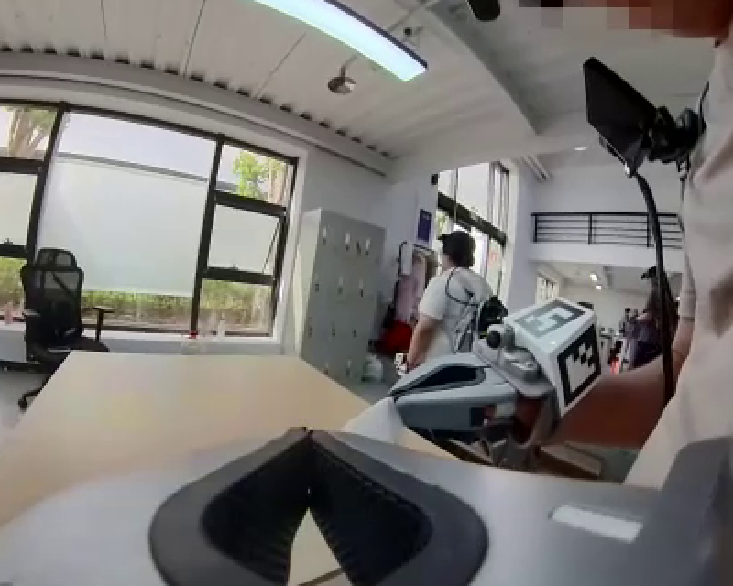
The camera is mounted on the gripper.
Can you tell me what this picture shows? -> It shows a bright indoor workspace seen from a gripper's camera, with a pale table, large windows, grey lockers, people and another gripper-like device with black-and-white markers.
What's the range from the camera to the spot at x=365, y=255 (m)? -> Maybe 3.18 m.
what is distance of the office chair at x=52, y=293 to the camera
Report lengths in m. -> Approximately 1.27 m.
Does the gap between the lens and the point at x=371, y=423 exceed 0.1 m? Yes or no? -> yes
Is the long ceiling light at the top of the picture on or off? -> The ceiling light is on.
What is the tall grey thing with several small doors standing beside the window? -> It is a set of lockers.
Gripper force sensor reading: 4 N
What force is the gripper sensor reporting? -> The gripper force sensor reports 4 N.
